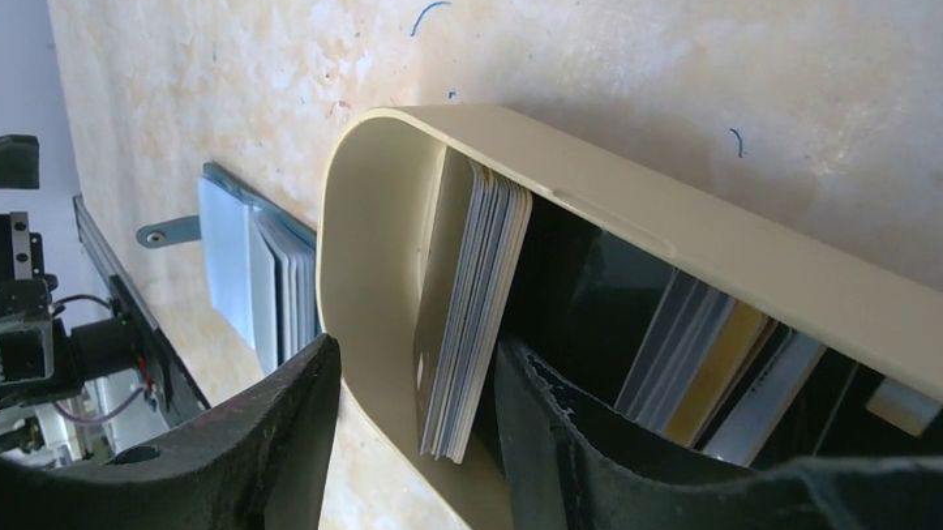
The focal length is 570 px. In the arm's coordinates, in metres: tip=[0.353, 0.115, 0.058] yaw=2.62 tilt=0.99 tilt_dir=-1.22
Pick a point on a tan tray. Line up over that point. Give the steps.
Tan tray: pixel (890, 321)
Where the gripper would land: (436, 337)
Offset right in the image ≈ 0.092 m
Offset up in the image ≈ 0.032 m
Image right, in the arm's axes = (cos(yaw), sin(yaw)) = (cos(2.62), sin(2.62)) = (-0.867, 0.498)
Image up, in the arm's axes = (-sin(yaw), cos(yaw)) = (-0.498, -0.867)
Move = offset right × image right + offset up × image up = 0.092 × (-0.867, 0.498) + 0.032 × (-0.498, -0.867) = (-0.096, 0.018) m
New position = tip + move = (0.353, 0.115) + (-0.096, 0.018) = (0.257, 0.133) m
Length of the move = √((-0.096)² + 0.018²) = 0.098 m
Already lined up (within 0.02 m)? 0.098 ≥ 0.02, so no
